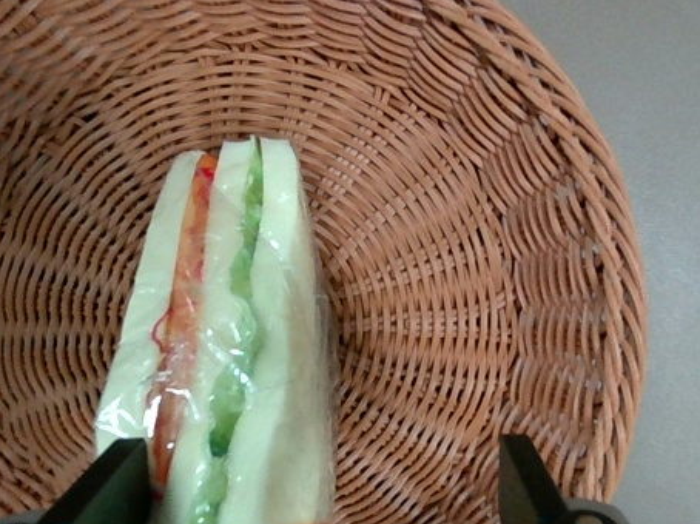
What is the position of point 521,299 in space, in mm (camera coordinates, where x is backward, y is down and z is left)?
(-237, 15, -70)

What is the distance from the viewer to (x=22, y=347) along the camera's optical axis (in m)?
0.255

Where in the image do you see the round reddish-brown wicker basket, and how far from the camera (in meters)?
(498, 204), 0.233 meters

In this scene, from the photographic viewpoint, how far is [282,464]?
14.9 cm

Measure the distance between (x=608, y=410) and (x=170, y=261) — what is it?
0.148m

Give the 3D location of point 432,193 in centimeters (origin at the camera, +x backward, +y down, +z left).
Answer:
(-23.7, -2.8, -3.3)

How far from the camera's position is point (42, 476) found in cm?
25.7

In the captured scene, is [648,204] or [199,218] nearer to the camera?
[199,218]

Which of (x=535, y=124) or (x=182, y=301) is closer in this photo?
(x=182, y=301)

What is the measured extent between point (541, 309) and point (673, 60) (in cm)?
11.9

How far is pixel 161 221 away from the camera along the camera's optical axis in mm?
178

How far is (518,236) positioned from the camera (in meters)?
0.229

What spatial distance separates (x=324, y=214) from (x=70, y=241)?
102 millimetres

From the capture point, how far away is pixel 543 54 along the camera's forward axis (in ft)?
0.622

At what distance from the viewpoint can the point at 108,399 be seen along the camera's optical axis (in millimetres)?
157

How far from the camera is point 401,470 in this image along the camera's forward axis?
24.8 centimetres

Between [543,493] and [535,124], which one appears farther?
[535,124]

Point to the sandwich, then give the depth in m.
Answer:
(228, 356), 0.154 m

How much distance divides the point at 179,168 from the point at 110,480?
0.319 ft
